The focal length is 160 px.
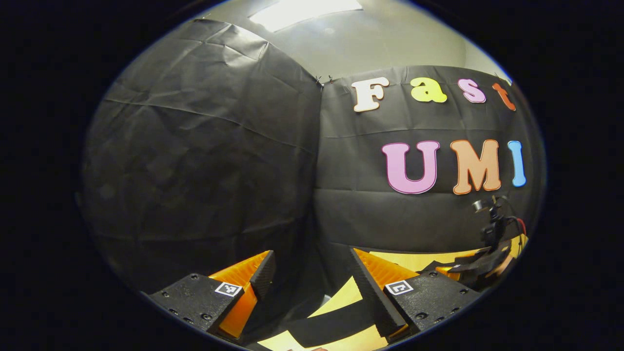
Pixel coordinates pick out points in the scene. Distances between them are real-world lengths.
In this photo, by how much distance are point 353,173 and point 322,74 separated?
1.07m

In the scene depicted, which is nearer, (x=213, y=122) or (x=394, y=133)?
(x=213, y=122)

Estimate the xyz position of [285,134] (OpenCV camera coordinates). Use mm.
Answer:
(-117, -217, 658)

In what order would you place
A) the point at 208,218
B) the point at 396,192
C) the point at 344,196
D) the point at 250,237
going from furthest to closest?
the point at 344,196, the point at 396,192, the point at 250,237, the point at 208,218

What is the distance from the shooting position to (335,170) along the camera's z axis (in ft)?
3.03

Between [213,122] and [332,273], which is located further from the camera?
[332,273]

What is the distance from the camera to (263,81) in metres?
0.51

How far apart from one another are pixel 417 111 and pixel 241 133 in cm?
88.3

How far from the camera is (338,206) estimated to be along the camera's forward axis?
33.92 inches

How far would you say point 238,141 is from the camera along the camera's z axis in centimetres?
42.6

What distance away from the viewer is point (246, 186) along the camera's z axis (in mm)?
454

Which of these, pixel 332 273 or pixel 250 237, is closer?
pixel 250 237

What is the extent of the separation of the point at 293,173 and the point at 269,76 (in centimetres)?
53.7

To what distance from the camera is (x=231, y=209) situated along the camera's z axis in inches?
15.38

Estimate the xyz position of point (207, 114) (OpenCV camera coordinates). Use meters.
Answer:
(-0.280, -0.191, 0.316)

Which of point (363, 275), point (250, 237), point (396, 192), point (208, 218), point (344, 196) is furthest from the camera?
point (344, 196)

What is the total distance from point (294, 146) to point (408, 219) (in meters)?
0.70

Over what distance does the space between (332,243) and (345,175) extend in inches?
18.65

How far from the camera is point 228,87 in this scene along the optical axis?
0.36m

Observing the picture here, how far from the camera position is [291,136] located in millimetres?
701

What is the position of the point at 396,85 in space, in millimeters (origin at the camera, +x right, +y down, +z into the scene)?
(550, -677, 723)

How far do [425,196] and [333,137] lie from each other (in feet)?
2.25

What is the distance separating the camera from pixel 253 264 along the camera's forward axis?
109mm
